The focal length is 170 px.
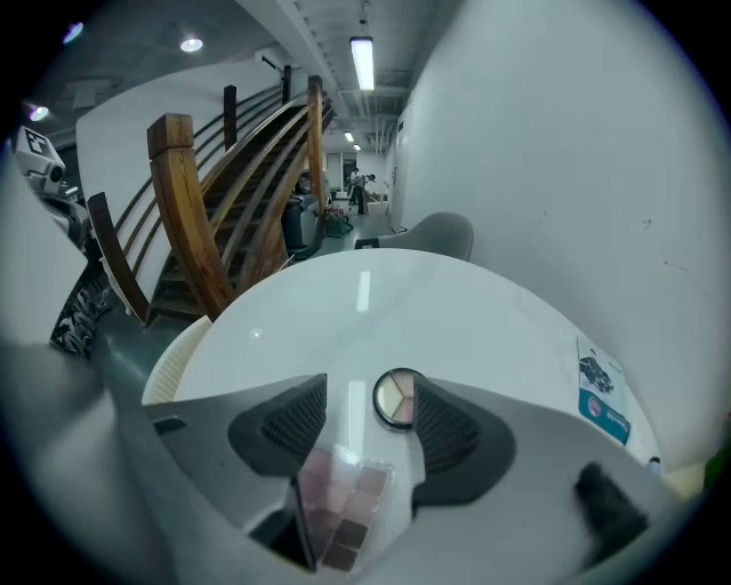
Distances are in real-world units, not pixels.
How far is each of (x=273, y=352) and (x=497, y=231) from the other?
65.8cm

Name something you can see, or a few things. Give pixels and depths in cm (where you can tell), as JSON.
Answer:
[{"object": "square pink-and-brown eyeshadow palette", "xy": [343, 503]}, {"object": "round compact", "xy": [398, 398], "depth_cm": 11.8}]

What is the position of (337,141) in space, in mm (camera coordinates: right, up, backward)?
(-785, 3479, -3205)

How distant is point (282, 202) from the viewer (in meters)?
1.511

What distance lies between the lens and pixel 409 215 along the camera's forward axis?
1875 millimetres

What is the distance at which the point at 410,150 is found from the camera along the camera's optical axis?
5.719 feet

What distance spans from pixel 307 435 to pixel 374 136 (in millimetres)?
4785

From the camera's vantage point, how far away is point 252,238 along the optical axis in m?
1.205

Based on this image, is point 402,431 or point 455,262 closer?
point 402,431

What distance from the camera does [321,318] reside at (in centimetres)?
21.0

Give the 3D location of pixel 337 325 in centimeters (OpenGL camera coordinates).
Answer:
(-4.0, -4.0, -20.1)

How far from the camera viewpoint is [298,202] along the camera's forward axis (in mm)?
1653

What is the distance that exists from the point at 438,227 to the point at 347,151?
414.5 cm

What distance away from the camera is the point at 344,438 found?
106 millimetres

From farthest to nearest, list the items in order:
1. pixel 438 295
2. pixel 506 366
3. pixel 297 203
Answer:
1. pixel 297 203
2. pixel 438 295
3. pixel 506 366

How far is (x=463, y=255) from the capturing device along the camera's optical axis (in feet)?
1.806

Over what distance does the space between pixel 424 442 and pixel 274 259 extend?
1.750 m
